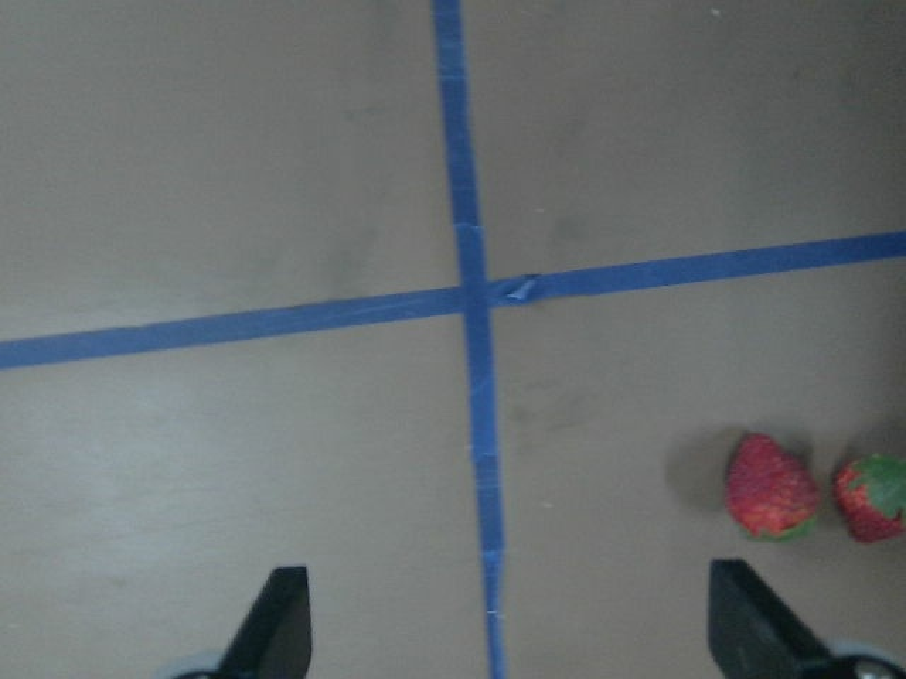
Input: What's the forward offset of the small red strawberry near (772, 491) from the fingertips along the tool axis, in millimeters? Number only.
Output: 81
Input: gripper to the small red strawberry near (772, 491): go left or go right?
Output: right
